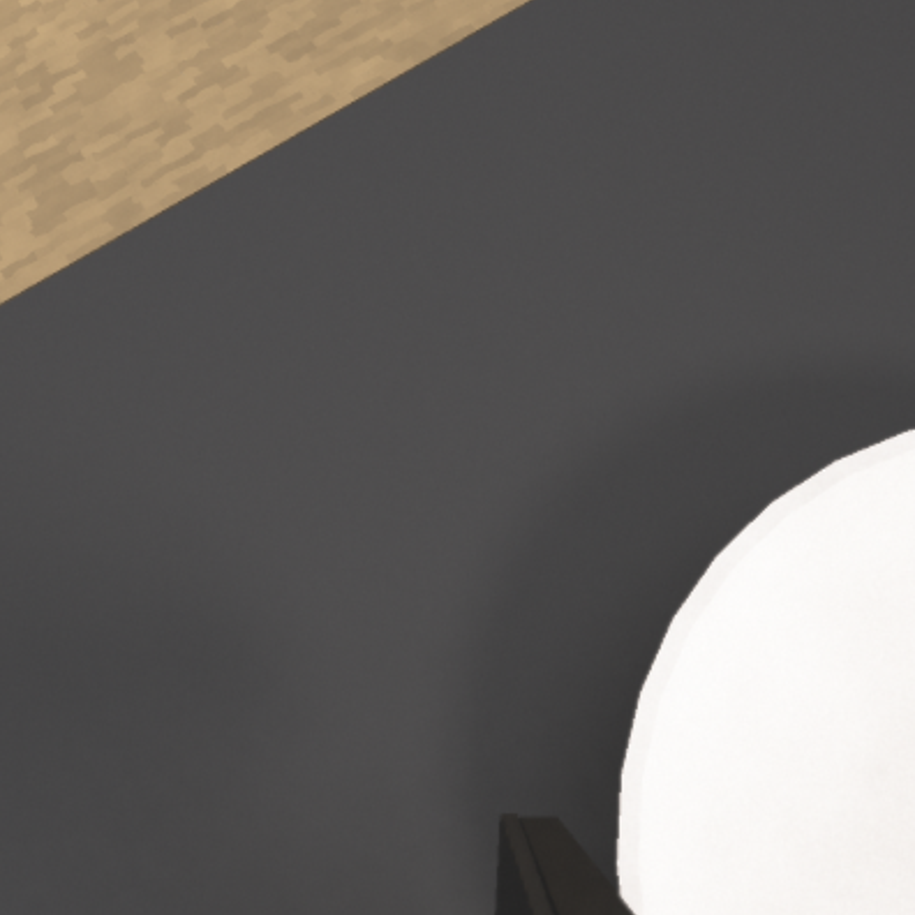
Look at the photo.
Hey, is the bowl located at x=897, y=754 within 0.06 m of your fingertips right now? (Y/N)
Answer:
N
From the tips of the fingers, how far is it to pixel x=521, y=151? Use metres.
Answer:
roughly 0.171 m
